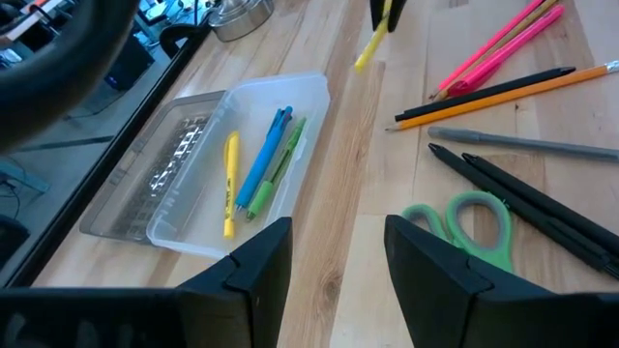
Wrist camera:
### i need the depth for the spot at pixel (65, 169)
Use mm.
2503

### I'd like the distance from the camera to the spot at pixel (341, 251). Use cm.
25

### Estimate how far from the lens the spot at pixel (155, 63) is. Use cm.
318

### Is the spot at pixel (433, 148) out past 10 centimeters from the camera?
Yes

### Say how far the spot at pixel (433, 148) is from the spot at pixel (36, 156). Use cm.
378

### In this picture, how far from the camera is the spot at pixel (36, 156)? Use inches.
114

